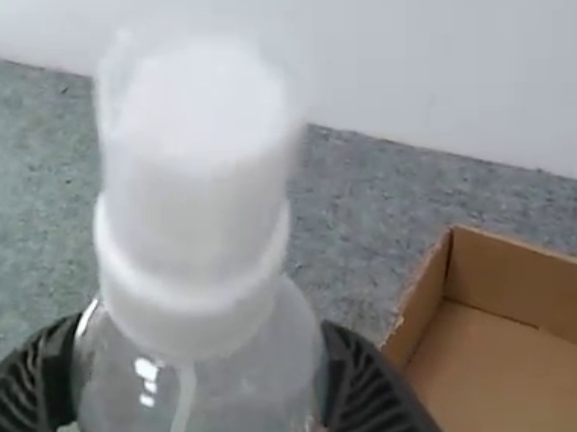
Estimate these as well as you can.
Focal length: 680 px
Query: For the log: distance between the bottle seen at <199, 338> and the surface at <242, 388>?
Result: 1.2 centimeters
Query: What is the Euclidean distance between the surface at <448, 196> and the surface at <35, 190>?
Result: 28.6 centimeters
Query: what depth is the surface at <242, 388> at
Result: 10.8 centimeters
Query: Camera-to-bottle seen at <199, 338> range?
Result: 10.3 centimeters
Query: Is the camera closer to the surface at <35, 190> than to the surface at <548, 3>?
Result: no
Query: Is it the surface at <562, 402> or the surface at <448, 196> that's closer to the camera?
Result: the surface at <562, 402>
